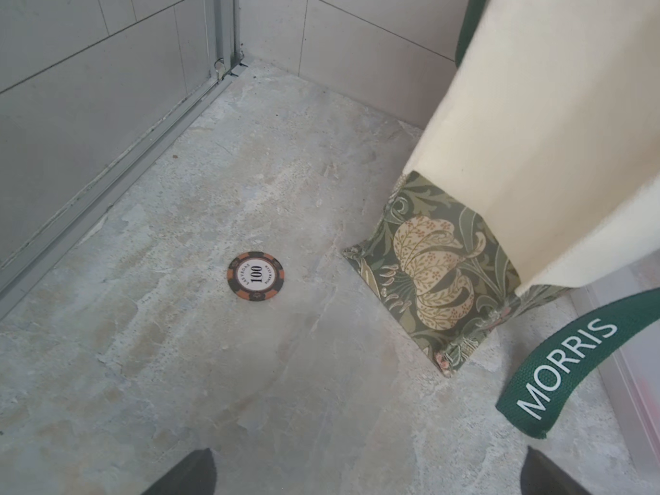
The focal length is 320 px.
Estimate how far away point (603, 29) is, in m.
0.132
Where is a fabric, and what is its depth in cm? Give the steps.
Location: (433, 264)
Endpoints: (402, 327), (488, 228)
Span in pixels = sqrt((488 - 402)^2 + (327 - 228)^2) = 131 px
Actual span ≈ 9.1 cm
Depth = focal length * actual span / span in pixels = 320 * 9.1 / 131 = 22.2 cm
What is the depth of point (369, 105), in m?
0.450
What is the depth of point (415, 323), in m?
0.237
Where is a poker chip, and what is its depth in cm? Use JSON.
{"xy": [254, 271], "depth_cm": 23.1}
